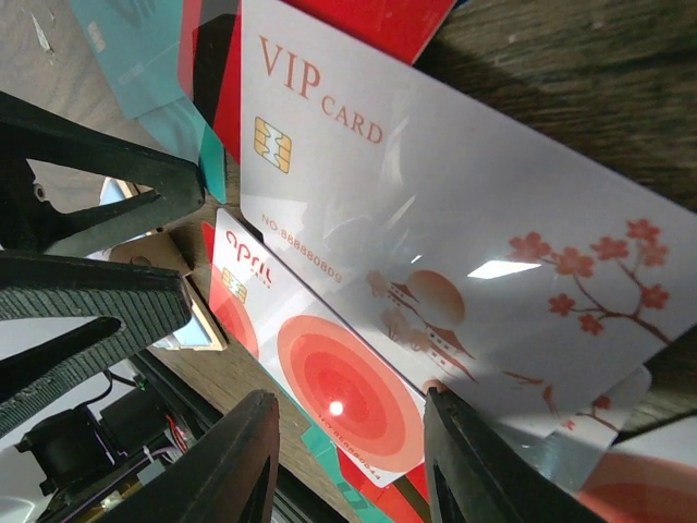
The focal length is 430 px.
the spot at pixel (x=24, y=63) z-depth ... 0.240m.
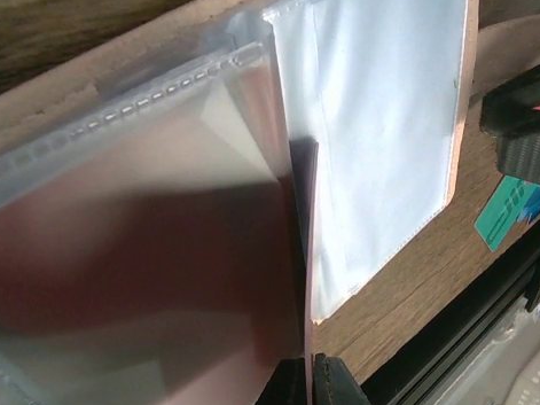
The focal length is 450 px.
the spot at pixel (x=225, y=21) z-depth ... 0.075m.
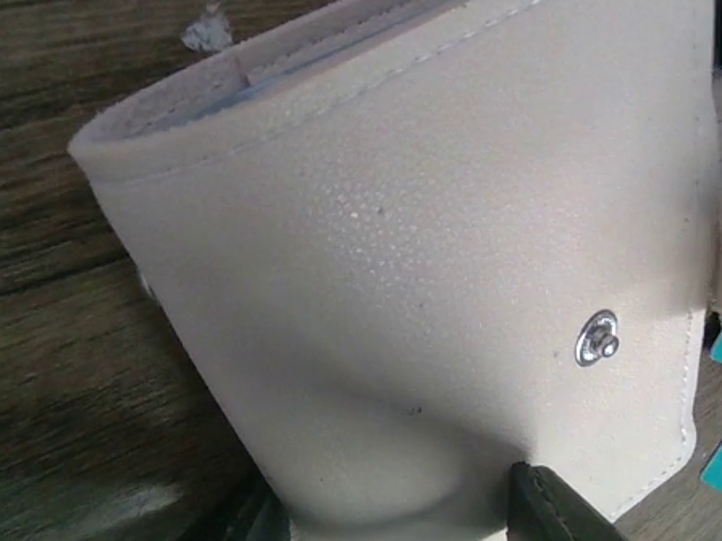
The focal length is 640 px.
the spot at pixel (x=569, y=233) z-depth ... 0.084m.
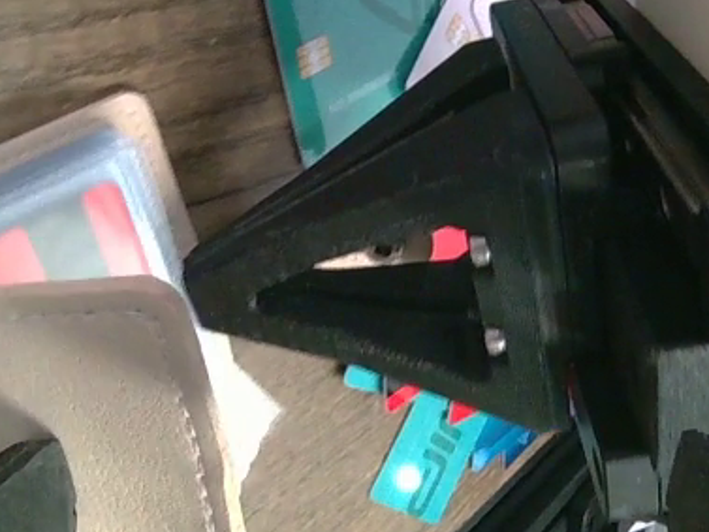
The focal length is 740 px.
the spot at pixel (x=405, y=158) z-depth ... 0.126m.
